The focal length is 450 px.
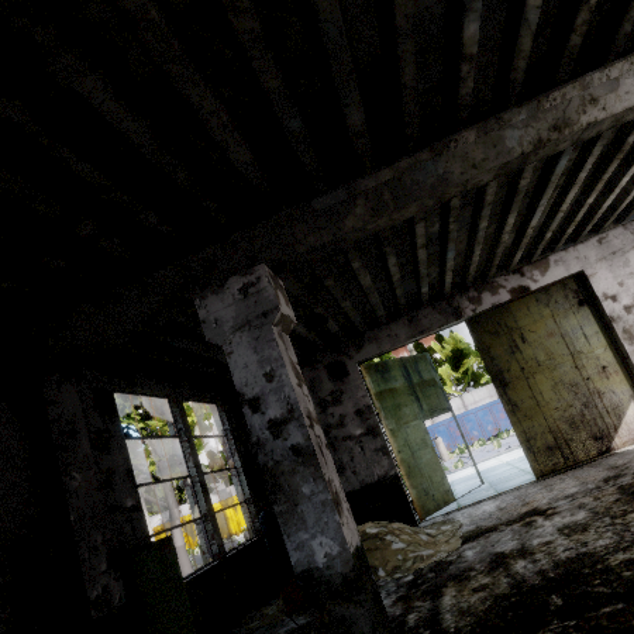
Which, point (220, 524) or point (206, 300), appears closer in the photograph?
point (206, 300)

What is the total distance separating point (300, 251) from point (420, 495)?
7.49m

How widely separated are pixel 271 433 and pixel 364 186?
2.61 m

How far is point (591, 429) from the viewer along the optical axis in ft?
30.0

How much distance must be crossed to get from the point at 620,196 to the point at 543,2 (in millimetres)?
6097

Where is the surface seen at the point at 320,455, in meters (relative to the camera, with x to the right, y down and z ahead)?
(0.04, 1.33, 4.21)

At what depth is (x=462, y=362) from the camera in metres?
37.0

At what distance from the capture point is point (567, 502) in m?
6.58

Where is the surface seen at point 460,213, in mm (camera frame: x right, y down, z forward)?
(2216, -1578, 6925)

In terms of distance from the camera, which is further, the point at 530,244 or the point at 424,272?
the point at 530,244

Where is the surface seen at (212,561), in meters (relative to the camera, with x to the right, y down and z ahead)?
(-1.84, 4.32, 7.79)

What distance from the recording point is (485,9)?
12.1ft

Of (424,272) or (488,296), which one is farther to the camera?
(488,296)

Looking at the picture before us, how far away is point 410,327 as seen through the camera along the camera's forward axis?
1044cm

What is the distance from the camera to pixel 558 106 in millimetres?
4367

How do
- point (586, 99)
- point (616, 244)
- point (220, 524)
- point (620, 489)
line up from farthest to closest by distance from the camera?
point (220, 524) > point (616, 244) > point (620, 489) > point (586, 99)

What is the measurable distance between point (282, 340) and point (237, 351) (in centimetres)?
47

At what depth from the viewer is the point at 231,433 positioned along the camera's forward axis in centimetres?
1050

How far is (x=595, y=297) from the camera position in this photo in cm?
969

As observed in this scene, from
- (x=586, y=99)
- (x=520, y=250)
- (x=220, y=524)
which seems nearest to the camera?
(x=586, y=99)

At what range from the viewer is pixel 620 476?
6804 mm

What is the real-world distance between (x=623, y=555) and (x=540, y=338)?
21.5ft

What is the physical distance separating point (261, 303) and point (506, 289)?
736 cm
